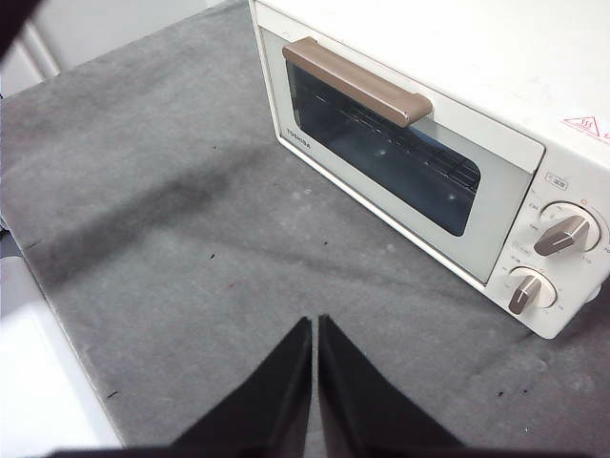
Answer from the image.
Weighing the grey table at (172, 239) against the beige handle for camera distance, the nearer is the beige handle.
